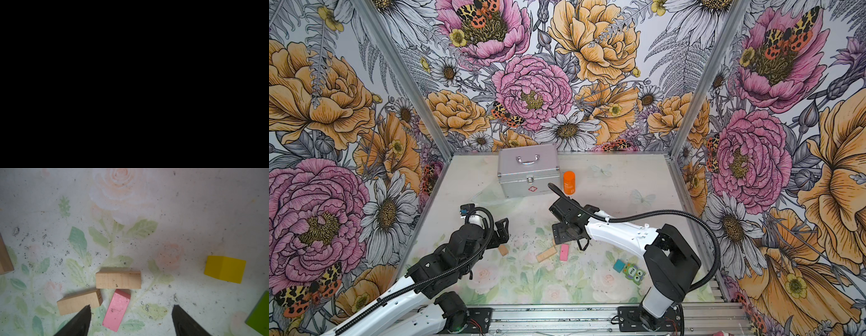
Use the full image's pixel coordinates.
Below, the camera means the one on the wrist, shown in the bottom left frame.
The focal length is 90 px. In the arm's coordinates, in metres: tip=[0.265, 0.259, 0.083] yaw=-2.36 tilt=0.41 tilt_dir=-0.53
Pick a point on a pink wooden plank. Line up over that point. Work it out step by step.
Pink wooden plank: pixel (116, 310)
Going straight down, the gripper lands at: (134, 286)
Offset right in the picture ≈ -0.030 m
Offset up in the picture ≈ -0.038 m
Picture right, in the arm's axes = (cos(yaw), sin(yaw)) = (cos(-2.36), sin(-2.36)) = (-0.710, -0.704)
Picture up, in the arm's axes = (-sin(yaw), cos(yaw)) = (0.704, -0.710)
Move = offset right · picture right + offset up · picture up = -0.030 · (-0.710, -0.704) + (-0.038) · (0.704, -0.710) = (-0.005, 0.048) m
New position = tip + move = (0.265, 0.259) + (-0.005, 0.048) = (0.260, 0.307) m
Length of the move = √((-0.005)² + 0.048²) = 0.048 m
Lined up before moving (within 0.02 m)? 0.048 ≥ 0.02, so no
